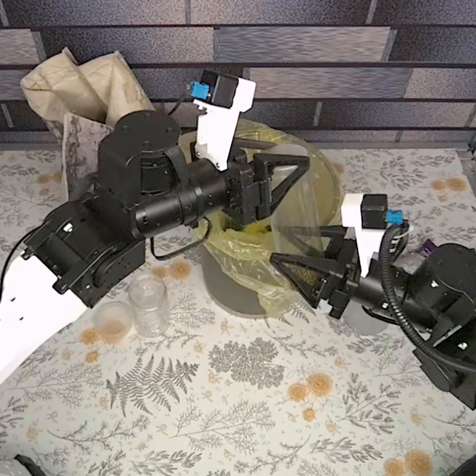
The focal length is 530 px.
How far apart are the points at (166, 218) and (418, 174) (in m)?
0.860
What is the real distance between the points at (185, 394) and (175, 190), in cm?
49.8
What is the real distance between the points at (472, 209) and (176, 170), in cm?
89.3
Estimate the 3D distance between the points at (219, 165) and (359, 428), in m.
0.561
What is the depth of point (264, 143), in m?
0.604
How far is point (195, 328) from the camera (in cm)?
95.1
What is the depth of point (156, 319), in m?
0.946
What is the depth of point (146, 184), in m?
0.458
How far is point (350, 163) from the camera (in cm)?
120.8
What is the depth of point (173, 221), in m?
0.512
